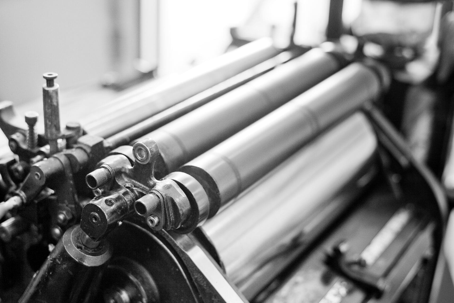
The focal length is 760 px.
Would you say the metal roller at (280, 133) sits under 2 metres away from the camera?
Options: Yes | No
Yes
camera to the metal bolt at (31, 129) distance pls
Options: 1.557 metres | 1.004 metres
1.004 metres
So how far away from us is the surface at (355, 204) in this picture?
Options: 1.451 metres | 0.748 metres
1.451 metres
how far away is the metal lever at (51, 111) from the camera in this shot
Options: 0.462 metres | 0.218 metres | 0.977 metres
0.977 metres
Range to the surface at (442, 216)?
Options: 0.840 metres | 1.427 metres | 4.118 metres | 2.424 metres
1.427 metres
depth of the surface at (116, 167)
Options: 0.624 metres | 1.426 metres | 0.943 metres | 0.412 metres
0.943 metres
